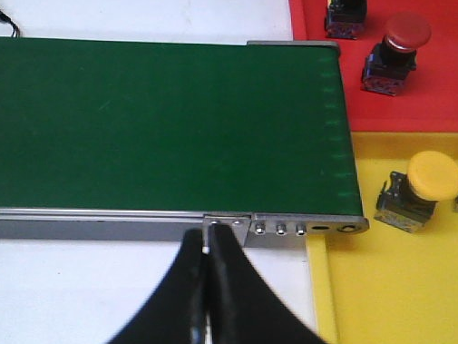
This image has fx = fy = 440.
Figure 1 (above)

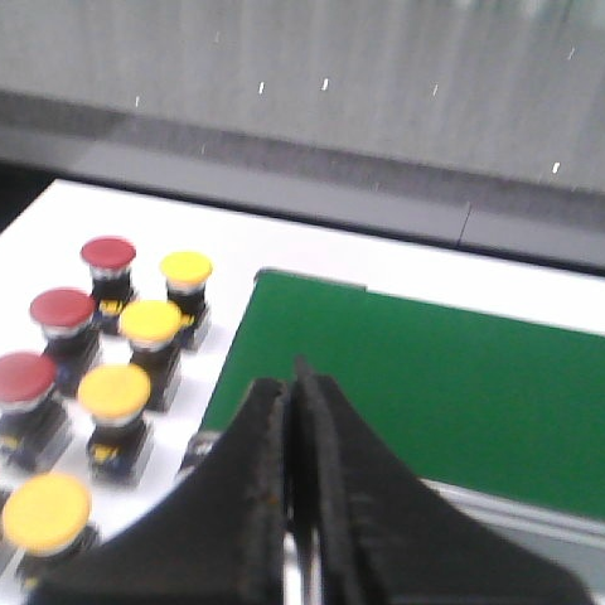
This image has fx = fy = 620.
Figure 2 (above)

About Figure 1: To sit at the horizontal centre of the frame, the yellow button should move left.
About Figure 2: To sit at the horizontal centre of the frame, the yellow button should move right.
